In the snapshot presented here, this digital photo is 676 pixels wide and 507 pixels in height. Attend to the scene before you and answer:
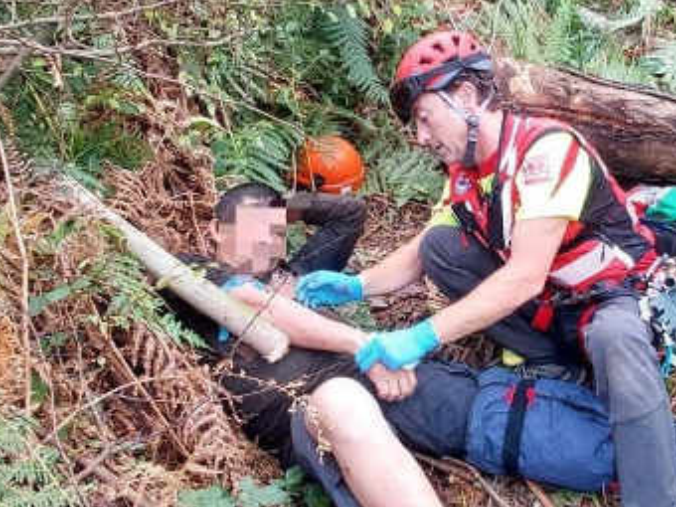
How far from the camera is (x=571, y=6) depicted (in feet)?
16.9

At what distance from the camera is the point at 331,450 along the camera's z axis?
273cm

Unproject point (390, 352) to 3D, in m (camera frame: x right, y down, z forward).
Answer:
(0.18, 0.31, 2.83)

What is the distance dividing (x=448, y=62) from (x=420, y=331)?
0.86 meters

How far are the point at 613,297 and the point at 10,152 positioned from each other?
6.65ft

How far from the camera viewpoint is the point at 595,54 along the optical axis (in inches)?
194

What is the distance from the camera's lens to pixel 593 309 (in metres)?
2.86

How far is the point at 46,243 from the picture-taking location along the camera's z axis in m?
2.85

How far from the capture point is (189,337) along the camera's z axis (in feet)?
9.73

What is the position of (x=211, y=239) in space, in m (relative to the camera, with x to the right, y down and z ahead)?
(-0.44, -0.05, 3.50)

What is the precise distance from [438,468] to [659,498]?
2.51 ft

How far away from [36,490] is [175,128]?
1686mm

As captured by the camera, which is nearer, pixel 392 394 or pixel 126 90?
pixel 392 394

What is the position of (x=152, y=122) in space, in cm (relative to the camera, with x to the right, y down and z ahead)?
(-67, -49, 358)

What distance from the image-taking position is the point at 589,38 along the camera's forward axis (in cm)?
512

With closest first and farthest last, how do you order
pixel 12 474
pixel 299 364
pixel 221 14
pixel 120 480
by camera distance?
1. pixel 12 474
2. pixel 120 480
3. pixel 299 364
4. pixel 221 14

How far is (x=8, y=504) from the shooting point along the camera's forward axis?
1928mm

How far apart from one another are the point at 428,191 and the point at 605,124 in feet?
2.89

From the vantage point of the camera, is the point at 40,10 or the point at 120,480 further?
the point at 40,10

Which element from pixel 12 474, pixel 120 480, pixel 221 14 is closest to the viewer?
pixel 12 474

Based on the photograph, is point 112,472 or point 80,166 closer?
point 112,472

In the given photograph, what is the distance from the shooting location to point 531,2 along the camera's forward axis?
16.5ft

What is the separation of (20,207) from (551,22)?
3066 millimetres
